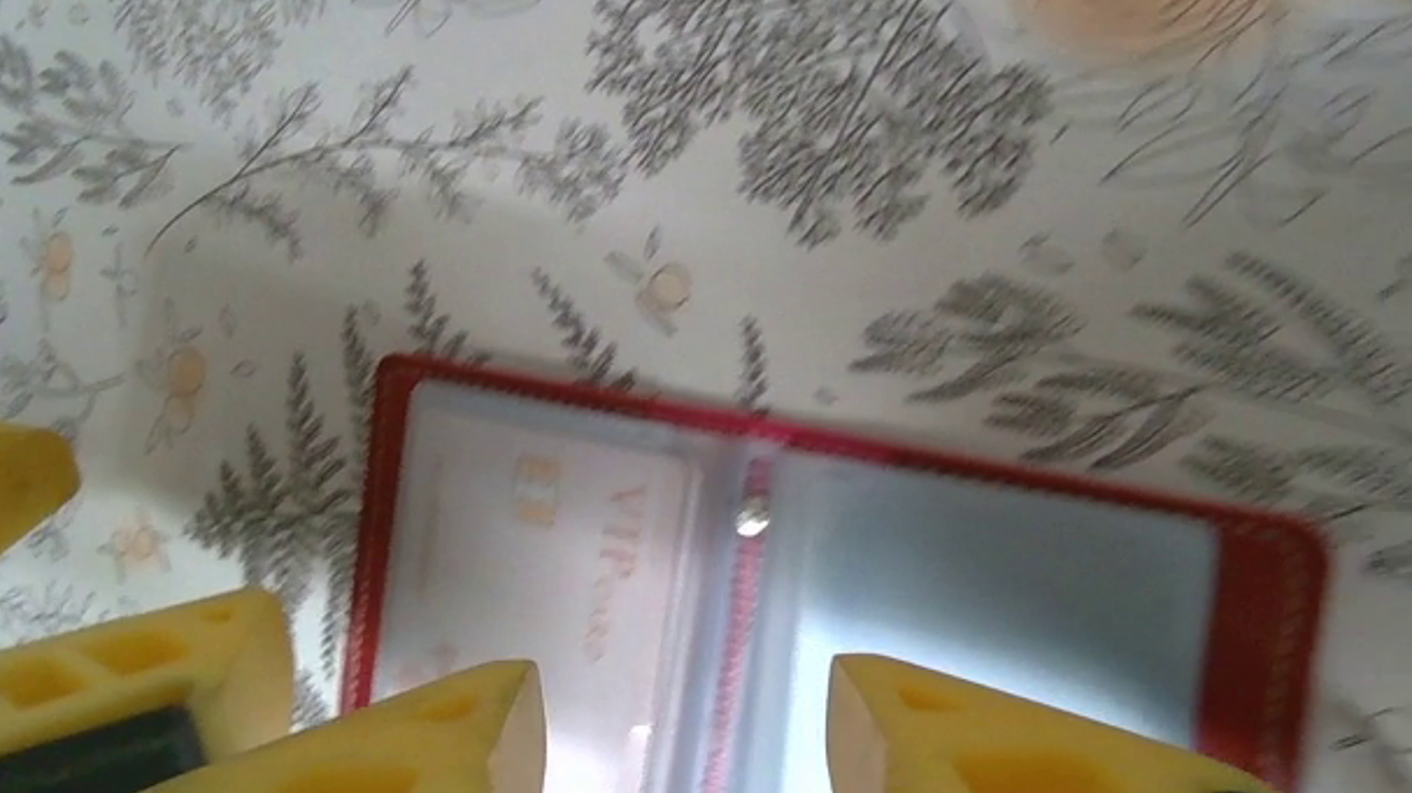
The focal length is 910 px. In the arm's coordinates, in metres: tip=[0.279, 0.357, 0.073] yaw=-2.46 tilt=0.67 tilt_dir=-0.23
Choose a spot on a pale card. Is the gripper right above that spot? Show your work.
Pale card: at (587, 575)
Where the gripper would land: (842, 595)
Error right in the image ≈ -0.041 m
Error up in the image ≈ 0.002 m
Image right, in the arm's axes = (cos(yaw), sin(yaw)) = (cos(-2.46), sin(-2.46)) = (-0.777, -0.630)
Image up, in the arm's axes = (-sin(yaw), cos(yaw)) = (0.630, -0.777)
Move = error right · image right + error up · image up = -0.041 · (-0.777, -0.630) + 0.002 · (0.630, -0.777) = (0.033, 0.024) m
Goal = tip + move = (0.279, 0.357) + (0.033, 0.024) = (0.312, 0.381) m
Distance to move = √(0.033² + 0.024²) = 0.041 m
Lined up (within 0.02 m)? 0.041 ≥ 0.02, so no
